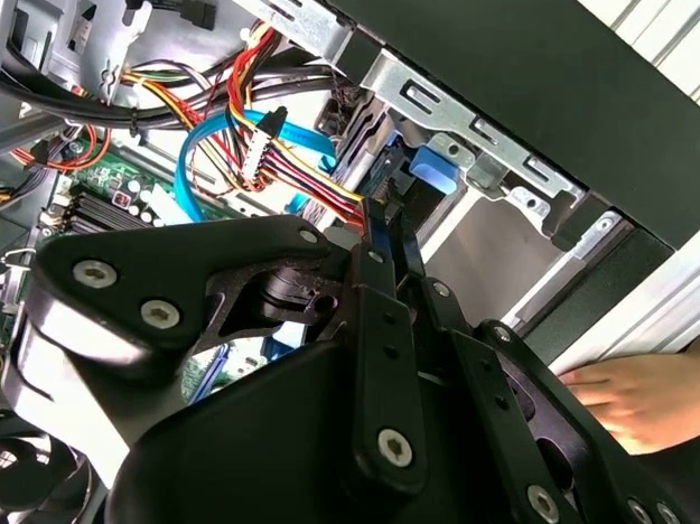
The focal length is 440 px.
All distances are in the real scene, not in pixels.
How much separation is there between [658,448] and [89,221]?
48.4 cm

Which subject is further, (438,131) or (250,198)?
(250,198)

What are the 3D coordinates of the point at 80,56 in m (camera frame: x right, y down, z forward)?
(-0.139, -0.106, 0.224)

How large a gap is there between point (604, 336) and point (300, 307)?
1.215ft

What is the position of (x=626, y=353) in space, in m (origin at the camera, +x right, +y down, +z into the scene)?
(0.253, 0.084, 0.403)

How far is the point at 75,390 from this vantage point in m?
0.07

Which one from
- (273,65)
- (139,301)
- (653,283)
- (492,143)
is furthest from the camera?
(653,283)

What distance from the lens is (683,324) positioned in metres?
0.39

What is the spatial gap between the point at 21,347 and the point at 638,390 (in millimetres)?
425

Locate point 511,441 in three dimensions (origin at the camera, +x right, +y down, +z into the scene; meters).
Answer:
(0.028, 0.031, 0.076)

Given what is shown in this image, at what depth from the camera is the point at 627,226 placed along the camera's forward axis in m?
0.15

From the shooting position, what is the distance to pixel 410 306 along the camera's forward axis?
123 millimetres

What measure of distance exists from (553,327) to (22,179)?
34.8 centimetres

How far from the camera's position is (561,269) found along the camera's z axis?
163 mm

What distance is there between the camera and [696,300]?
374 mm

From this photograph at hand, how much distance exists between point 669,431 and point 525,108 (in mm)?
365

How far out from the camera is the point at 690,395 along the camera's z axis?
0.36 metres

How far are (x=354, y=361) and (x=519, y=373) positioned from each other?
0.05 m

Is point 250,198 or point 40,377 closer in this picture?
point 40,377

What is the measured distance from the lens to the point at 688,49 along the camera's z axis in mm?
283

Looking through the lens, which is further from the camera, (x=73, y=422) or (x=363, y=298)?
(x=363, y=298)

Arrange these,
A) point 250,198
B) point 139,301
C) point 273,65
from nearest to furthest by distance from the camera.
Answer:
point 139,301
point 273,65
point 250,198

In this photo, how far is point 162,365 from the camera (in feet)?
0.22
